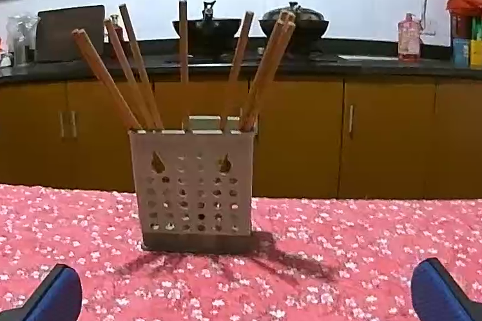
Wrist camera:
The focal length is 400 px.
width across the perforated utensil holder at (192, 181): 126 mm.
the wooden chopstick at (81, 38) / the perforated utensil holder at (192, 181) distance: 185 mm.
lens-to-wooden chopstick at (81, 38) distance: 335 mm.
